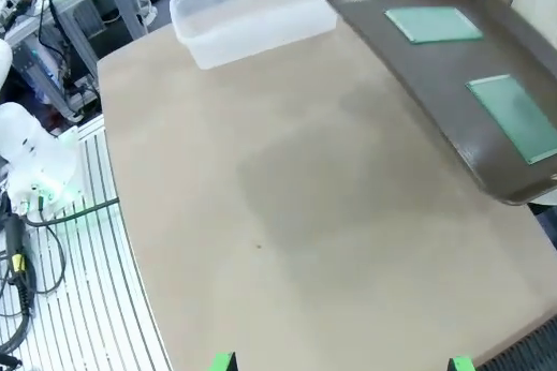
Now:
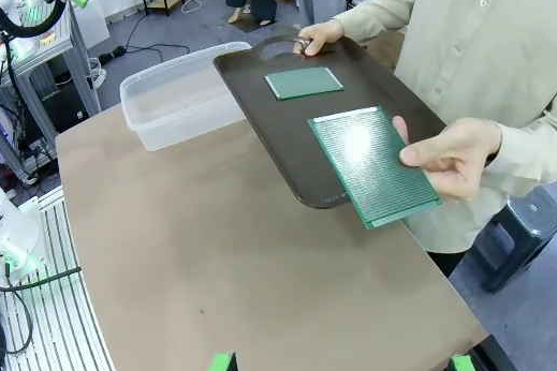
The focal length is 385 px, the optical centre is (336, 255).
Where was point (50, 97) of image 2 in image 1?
[98, 34]
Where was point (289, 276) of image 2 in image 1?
[362, 209]
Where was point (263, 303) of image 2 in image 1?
[331, 240]
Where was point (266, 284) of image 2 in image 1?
[335, 218]
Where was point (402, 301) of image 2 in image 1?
[491, 248]
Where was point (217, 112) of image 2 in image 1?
[281, 26]
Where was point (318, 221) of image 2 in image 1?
[397, 149]
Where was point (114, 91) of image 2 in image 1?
hidden
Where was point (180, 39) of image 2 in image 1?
out of view
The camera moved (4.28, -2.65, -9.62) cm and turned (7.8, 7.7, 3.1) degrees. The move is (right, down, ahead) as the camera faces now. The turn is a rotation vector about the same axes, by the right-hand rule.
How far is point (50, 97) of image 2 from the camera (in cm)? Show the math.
Match in image 1: (98, 34)
Lens distortion: too large to triangulate
Estimated depth: about 166.7 cm
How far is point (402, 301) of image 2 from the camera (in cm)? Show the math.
Match in image 1: (491, 248)
Lens distortion: too large to triangulate
Estimated depth: about 67.1 cm
